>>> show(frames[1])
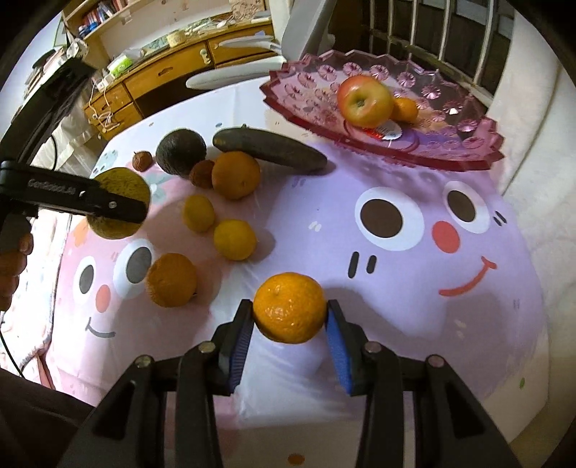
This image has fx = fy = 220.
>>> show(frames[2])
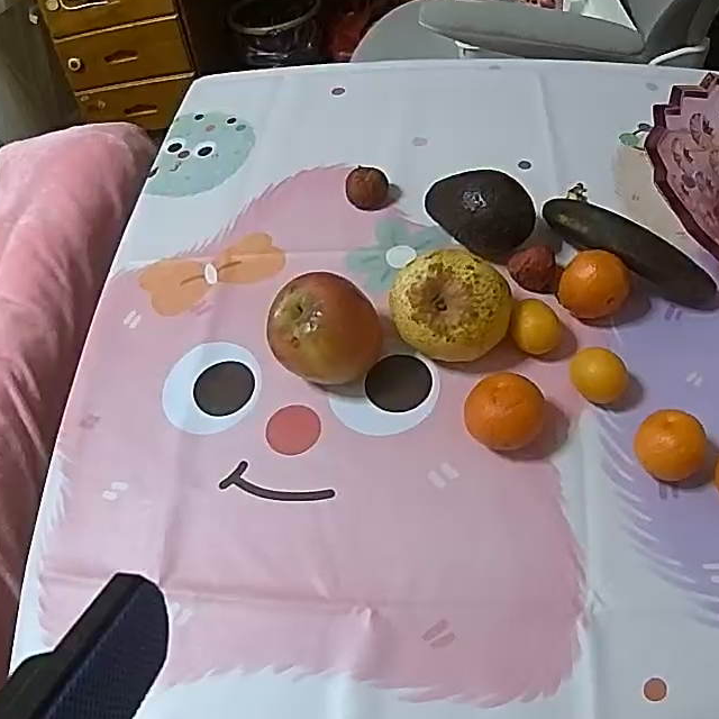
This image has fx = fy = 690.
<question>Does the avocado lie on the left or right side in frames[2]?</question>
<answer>right</answer>
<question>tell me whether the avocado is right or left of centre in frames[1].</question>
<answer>left</answer>
